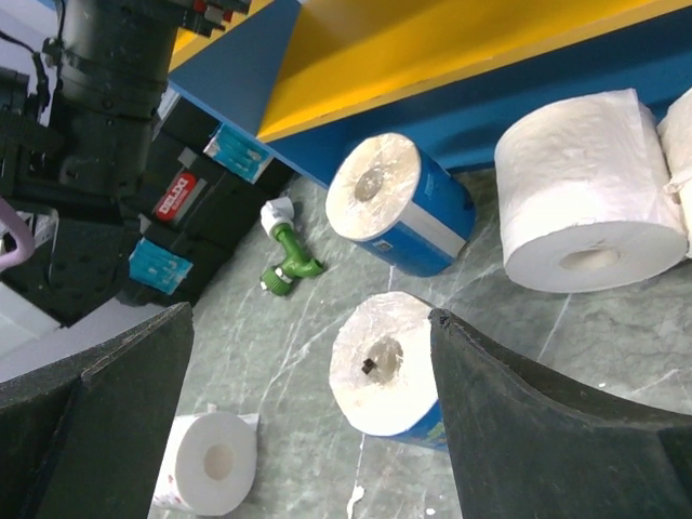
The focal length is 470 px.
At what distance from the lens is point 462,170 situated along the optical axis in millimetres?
503

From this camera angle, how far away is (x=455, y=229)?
449 millimetres

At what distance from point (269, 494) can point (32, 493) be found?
506mm

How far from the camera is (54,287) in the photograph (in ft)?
0.900

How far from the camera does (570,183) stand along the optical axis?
300mm

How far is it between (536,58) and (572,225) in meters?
0.269

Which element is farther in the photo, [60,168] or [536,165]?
[536,165]

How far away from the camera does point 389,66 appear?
0.418 metres

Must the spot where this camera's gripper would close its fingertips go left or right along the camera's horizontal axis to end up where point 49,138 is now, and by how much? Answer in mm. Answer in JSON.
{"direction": "left", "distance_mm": 144}

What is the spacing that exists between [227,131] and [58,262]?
1.275 feet

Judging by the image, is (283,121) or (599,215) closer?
(599,215)

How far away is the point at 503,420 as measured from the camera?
86mm

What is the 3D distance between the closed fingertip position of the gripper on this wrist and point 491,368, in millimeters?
68

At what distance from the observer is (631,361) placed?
13.29 inches

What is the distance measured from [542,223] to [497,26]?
0.153 meters

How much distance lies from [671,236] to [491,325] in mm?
163

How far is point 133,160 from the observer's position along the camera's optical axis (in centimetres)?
27.5

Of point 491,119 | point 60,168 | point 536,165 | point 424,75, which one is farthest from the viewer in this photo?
point 491,119

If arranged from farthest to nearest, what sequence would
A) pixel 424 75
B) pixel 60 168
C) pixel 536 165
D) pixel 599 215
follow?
1. pixel 424 75
2. pixel 536 165
3. pixel 599 215
4. pixel 60 168

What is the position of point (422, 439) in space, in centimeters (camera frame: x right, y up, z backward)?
(5.5, -13.0, -34.2)

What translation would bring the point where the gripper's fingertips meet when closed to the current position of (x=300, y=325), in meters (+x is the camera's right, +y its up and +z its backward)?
(-0.047, -0.066, -0.441)

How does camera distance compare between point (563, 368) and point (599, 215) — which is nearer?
point (599, 215)

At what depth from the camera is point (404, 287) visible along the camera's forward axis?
50.1 cm

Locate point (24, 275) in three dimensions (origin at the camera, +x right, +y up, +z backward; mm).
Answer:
(-188, -9, -264)

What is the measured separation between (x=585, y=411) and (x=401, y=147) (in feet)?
1.234

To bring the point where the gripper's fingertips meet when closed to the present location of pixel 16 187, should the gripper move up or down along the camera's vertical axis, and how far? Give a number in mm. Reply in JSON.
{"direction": "up", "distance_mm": 58}

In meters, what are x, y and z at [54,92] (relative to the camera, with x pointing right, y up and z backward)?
(-0.160, 0.092, -0.248)
